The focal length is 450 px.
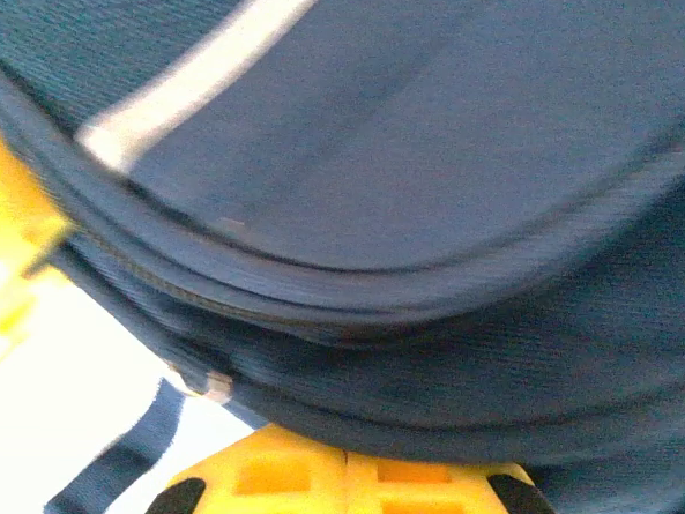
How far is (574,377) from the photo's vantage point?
64mm

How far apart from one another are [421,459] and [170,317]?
4.6cm

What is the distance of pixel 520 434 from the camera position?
0.062 metres

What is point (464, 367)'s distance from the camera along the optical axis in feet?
0.216

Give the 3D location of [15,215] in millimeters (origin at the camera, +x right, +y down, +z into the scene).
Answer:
(-54, -7, 73)

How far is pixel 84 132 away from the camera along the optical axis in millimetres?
63

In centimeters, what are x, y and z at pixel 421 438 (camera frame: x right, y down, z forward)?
(1.1, 2.5, 6.3)

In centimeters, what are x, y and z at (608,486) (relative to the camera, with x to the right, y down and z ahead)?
(4.3, 3.7, 7.3)

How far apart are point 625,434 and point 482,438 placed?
0.019m

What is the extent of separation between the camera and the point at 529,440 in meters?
0.062

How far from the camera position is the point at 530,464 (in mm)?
63

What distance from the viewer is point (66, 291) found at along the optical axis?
0.341 ft

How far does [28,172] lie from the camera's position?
0.078 meters

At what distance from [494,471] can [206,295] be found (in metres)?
0.048

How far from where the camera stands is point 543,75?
0.088m

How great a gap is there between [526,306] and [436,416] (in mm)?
20
